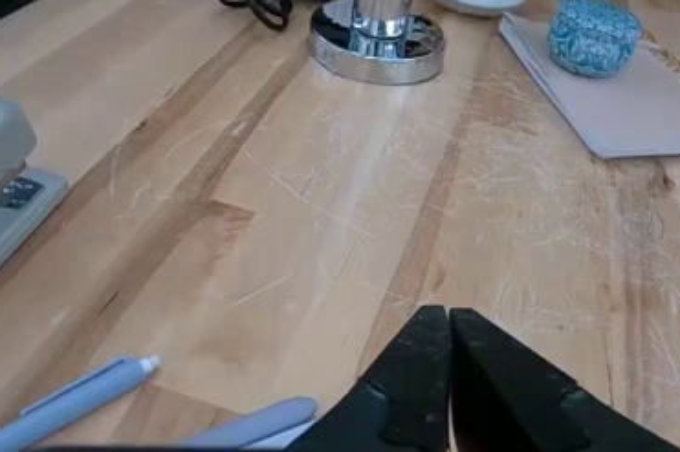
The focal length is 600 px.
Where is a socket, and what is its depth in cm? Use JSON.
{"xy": [378, 28], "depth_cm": 40.1}
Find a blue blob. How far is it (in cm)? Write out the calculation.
Pixel: (592, 35)
Endpoints: (552, 20), (633, 56)
Size in the image = √((633 - 552)² + (56 - 20)²) = 89 px
Actual size ≈ 6.1 cm
Distance from the camera = focal length × actual size / size in the image = 600 × 6.1 / 89 = 41.1 cm
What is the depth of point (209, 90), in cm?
36.3
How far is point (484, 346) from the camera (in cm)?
8.6
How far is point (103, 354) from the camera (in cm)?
22.4
